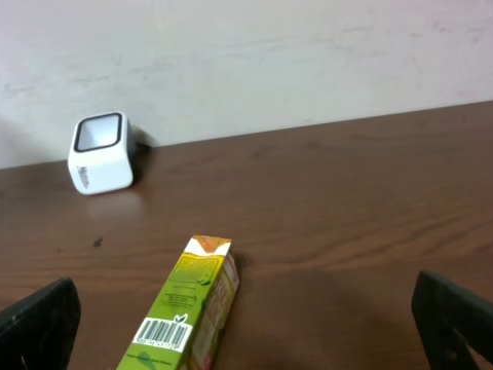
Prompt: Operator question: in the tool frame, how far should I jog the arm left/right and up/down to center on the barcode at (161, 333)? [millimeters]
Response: left: 51 and down: 109

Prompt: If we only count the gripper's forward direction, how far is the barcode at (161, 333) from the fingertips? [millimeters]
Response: 85

